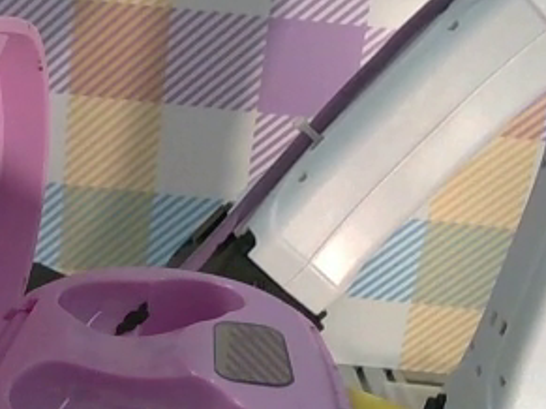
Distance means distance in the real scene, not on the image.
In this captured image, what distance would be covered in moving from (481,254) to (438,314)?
0.07 meters

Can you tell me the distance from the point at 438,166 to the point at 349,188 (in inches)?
1.60

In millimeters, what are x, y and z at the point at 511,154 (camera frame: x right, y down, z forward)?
(219, -48, 731)

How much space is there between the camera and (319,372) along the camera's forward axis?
0.08 metres

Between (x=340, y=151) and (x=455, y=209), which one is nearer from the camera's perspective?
(x=340, y=151)

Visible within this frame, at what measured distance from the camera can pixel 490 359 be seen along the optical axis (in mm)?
415

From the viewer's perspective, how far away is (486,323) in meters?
0.43

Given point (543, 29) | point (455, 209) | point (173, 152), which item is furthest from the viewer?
point (455, 209)

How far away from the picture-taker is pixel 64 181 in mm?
691

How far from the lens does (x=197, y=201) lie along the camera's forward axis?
71.4 cm

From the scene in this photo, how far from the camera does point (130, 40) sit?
65.6 cm

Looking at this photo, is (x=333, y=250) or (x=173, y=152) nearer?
(x=333, y=250)

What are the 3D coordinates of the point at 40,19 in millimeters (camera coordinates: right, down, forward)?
(-211, -168, 640)

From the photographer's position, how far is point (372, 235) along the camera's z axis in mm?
352

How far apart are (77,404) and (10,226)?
0.114 feet

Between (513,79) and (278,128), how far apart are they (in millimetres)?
378

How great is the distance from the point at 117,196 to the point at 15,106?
0.62 m

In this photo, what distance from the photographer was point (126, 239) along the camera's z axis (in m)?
0.72

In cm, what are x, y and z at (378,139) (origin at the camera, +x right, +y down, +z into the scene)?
(4.5, -2.9, 33.8)

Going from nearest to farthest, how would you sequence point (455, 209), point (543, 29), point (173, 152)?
point (543, 29), point (173, 152), point (455, 209)

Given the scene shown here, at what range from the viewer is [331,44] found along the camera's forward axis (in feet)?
2.23

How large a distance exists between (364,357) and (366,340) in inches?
0.76
